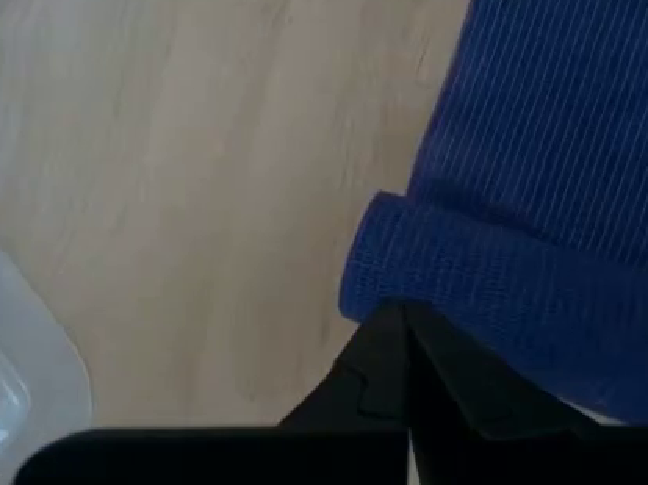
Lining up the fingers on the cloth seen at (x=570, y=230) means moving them 4.9 cm right and 0.9 cm up.
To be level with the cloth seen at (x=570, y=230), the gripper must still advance 3.8 cm.
